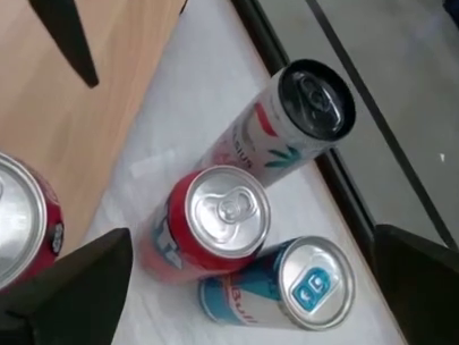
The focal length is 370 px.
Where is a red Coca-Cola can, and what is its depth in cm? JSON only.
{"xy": [203, 234], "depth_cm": 20.2}
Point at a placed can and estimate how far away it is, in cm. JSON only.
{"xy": [289, 292], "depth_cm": 19.8}
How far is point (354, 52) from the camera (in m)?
1.911
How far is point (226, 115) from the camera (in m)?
0.382
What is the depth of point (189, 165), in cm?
34.9
